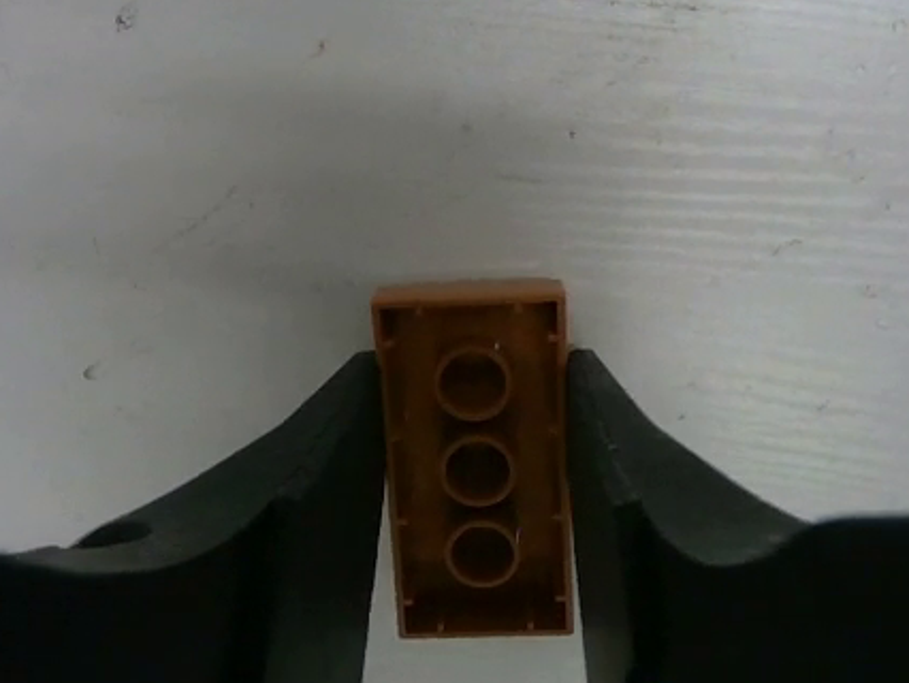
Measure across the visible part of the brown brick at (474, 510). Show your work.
Actual size ≈ 6.2 cm
Edge pixels: (469, 283), (478, 635)
Apparent size = sqrt((478 - 469)^2 + (635 - 283)^2) = 352 px
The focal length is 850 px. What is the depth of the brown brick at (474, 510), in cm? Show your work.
Depth = focal length * actual size / apparent size = 850 * 6.2 / 352 = 15.0 cm
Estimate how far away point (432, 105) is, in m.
0.141
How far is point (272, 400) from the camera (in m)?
0.154
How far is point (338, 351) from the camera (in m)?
0.152
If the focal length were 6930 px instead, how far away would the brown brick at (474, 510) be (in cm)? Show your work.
Depth = focal length * actual size / apparent size = 6930 * 6.2 / 352 = 122.1 cm
